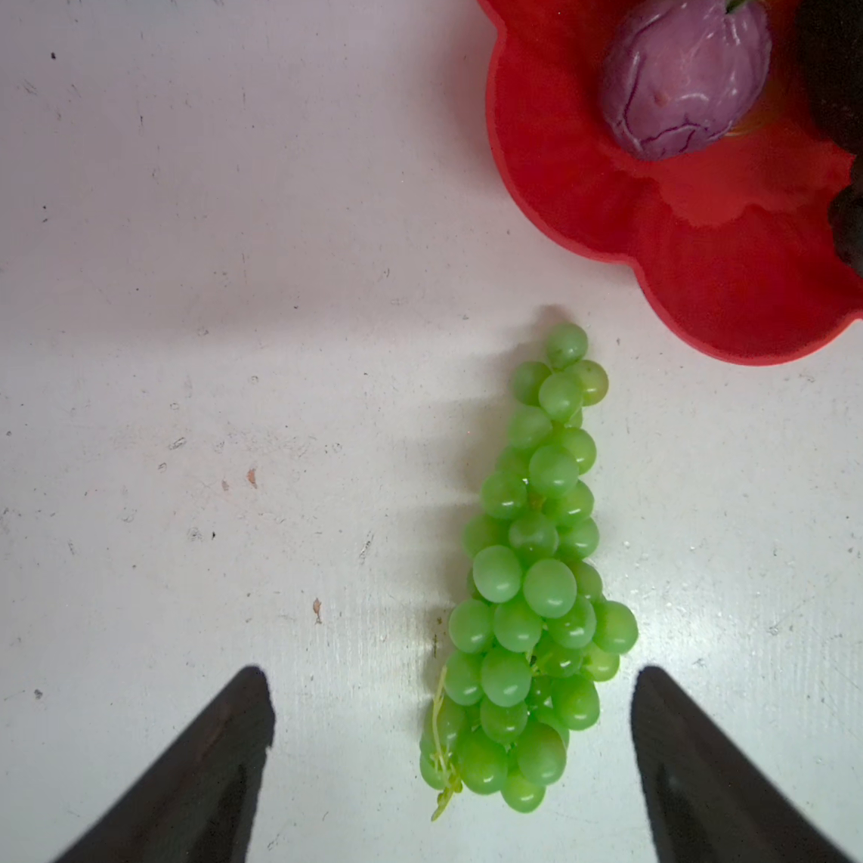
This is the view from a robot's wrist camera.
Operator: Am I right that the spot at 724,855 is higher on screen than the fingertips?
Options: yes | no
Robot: no
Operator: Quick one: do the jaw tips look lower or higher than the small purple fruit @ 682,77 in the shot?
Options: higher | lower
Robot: lower
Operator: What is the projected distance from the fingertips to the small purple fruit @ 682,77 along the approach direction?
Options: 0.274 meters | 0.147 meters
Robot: 0.147 meters
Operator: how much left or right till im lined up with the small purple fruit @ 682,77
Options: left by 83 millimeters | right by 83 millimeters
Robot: right by 83 millimeters
